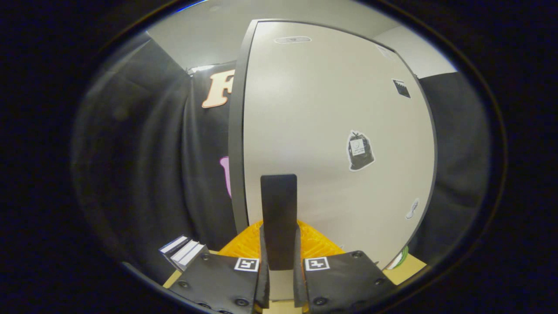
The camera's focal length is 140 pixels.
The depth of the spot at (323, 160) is 151 millimeters.
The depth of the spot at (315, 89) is 147 millimeters.
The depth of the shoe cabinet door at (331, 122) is 149 millimeters.
